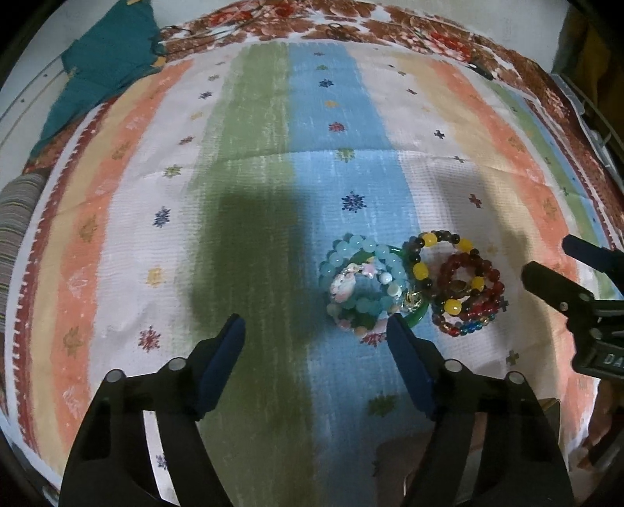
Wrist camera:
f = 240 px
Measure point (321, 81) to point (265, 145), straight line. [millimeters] approximately 174 millimeters
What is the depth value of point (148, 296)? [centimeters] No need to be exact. approximately 17 centimeters
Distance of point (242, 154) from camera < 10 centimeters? no
